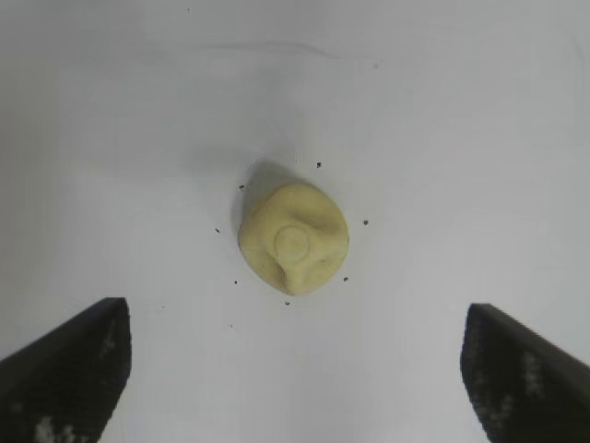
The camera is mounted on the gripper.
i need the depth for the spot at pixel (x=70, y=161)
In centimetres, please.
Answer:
about 27.2 cm
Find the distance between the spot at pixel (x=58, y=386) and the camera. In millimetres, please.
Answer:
about 88 mm
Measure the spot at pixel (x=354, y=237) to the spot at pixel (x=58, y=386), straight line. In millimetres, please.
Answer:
about 198 mm
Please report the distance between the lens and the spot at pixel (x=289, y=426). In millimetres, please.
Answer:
about 277 mm
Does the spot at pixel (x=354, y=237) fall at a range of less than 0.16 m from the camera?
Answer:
no
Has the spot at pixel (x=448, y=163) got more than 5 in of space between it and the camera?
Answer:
yes
